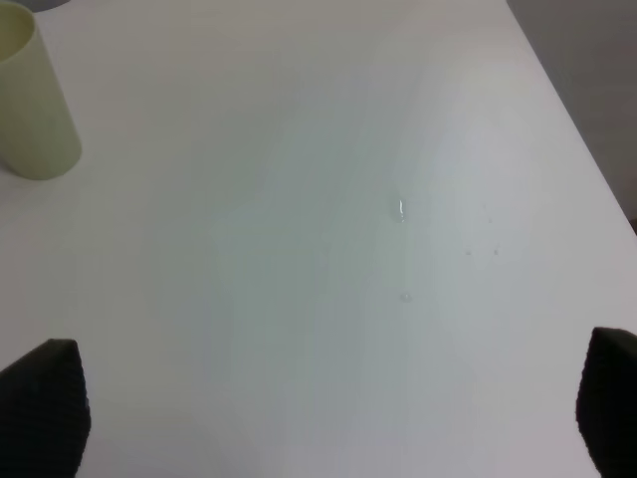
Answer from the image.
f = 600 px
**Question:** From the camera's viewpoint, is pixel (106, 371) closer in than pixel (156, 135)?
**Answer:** Yes.

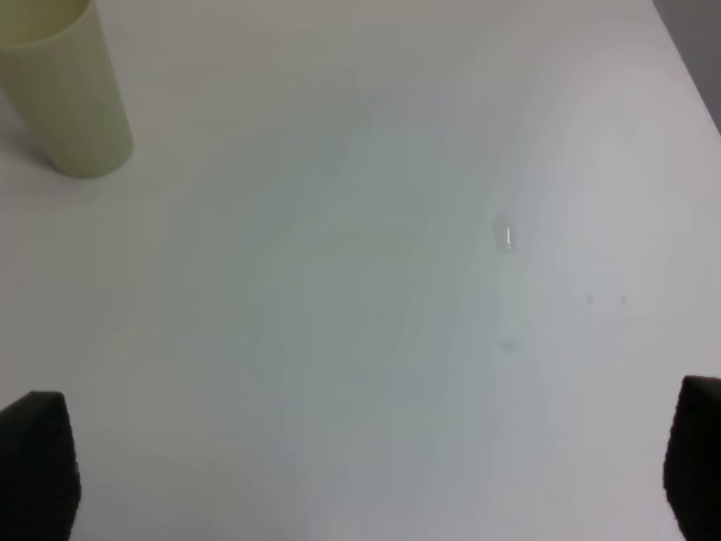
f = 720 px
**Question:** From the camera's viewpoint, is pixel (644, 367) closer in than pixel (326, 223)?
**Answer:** Yes.

